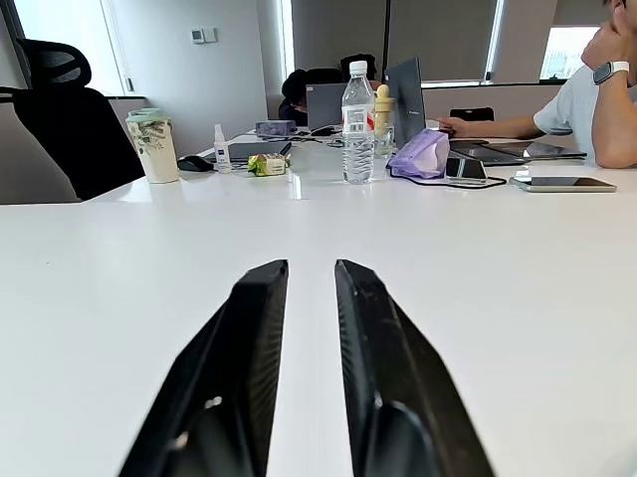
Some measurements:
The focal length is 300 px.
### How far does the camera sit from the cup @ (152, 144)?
65.6 cm.

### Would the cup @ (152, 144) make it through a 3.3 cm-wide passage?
Nope.

